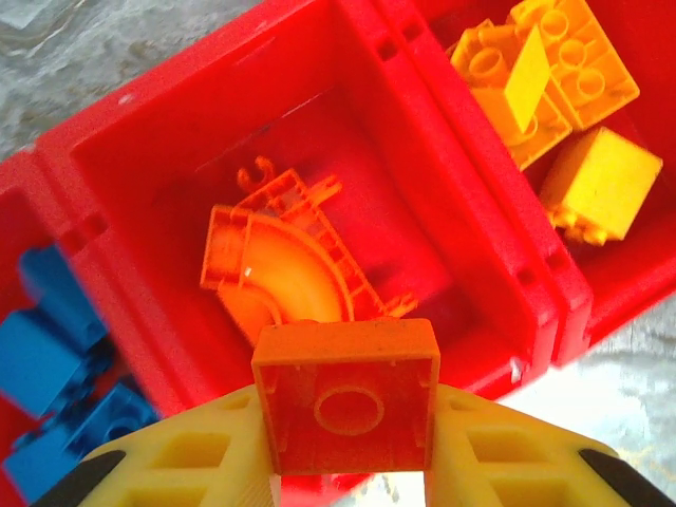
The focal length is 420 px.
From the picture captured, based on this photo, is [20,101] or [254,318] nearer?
[254,318]

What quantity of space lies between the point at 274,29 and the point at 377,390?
119 millimetres

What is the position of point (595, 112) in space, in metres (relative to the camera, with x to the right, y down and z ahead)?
(0.115, -0.065, 0.187)

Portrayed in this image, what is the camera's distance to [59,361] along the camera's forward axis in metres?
0.18

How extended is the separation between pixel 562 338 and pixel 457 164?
75mm

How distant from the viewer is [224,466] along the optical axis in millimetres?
59

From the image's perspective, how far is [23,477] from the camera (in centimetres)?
18.1

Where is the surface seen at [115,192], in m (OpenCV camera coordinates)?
(-0.082, -0.022, 0.148)

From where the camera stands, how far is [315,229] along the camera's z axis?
0.19 metres

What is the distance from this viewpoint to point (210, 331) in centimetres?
15.7

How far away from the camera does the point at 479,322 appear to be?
20.8 cm

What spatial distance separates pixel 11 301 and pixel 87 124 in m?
0.11

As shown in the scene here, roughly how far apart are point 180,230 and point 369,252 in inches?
3.59

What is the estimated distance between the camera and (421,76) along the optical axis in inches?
5.28

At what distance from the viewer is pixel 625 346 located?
0.22m

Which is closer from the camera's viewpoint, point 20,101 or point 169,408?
point 169,408

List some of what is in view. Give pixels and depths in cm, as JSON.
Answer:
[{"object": "red-orange brick", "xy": [346, 407], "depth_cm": 7.7}]

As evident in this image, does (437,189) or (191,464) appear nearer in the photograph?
(191,464)
